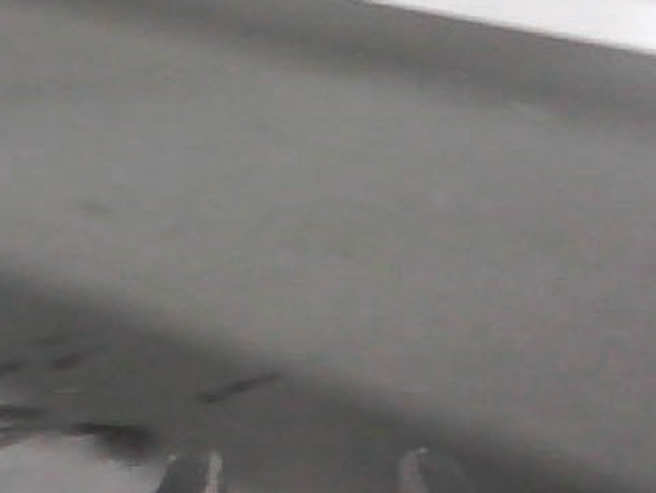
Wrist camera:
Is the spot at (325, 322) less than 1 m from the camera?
yes

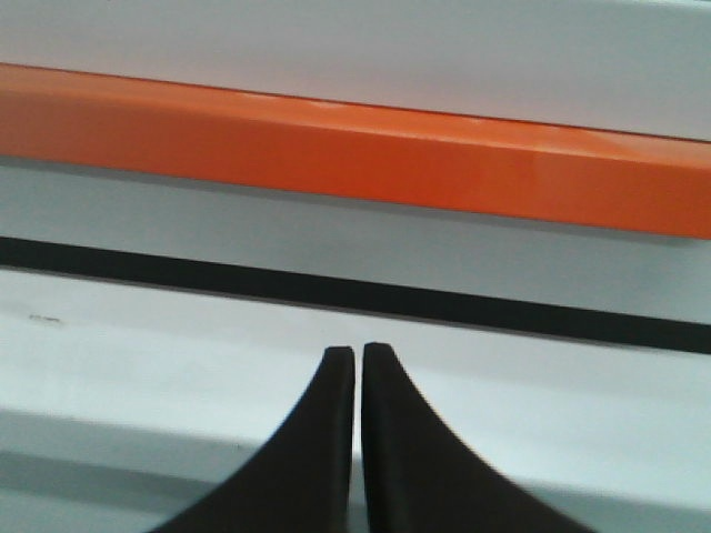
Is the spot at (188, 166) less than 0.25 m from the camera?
yes

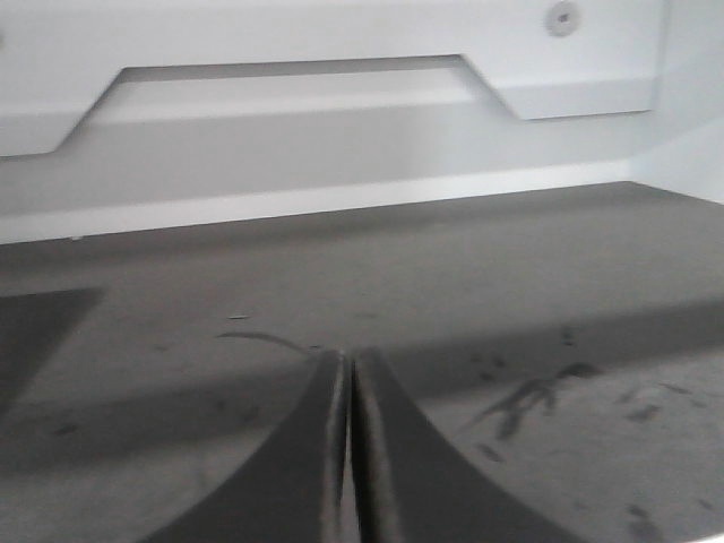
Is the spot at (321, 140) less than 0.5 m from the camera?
no

